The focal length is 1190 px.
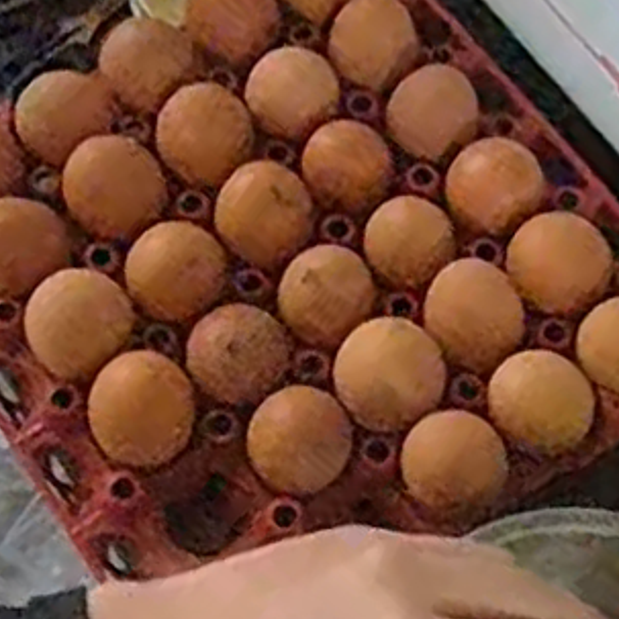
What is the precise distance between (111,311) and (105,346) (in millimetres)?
15

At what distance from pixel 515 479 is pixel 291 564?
0.164 metres

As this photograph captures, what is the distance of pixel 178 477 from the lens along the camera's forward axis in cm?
48.6

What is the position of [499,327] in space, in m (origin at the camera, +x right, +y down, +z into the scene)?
(0.081, 0.008, 0.505)

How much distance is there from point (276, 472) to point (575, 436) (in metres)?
0.126

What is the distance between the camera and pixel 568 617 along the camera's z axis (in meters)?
0.359

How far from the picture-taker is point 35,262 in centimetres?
51.3

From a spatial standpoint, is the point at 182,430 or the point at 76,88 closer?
the point at 182,430

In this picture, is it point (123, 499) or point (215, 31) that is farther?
point (215, 31)

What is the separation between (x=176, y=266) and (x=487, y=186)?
140 mm

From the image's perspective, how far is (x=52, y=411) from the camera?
500mm

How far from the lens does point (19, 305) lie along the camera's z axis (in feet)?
1.667

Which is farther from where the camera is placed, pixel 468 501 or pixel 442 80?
pixel 442 80

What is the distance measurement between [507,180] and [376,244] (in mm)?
65

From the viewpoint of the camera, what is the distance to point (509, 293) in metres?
0.508

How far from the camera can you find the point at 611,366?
0.497m

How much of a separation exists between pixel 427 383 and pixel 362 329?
3.4cm

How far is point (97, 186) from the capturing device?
53.2 cm

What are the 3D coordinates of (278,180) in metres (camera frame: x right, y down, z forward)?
(-0.013, -0.055, 0.513)

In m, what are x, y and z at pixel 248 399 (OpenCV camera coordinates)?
(-0.025, 0.037, 0.493)

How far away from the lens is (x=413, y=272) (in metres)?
0.518
